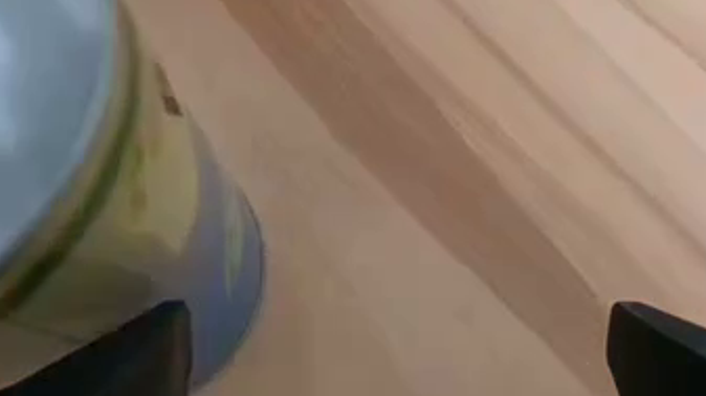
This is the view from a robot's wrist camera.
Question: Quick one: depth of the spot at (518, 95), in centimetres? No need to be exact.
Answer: 18 centimetres

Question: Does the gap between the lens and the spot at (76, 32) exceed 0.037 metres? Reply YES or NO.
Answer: YES

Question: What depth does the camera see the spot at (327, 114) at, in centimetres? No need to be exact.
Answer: 18 centimetres

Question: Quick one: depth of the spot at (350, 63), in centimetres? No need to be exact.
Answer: 19 centimetres

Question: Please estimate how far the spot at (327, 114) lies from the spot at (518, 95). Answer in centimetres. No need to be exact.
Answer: 5 centimetres

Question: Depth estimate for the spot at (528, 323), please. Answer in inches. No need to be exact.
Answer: 6 inches

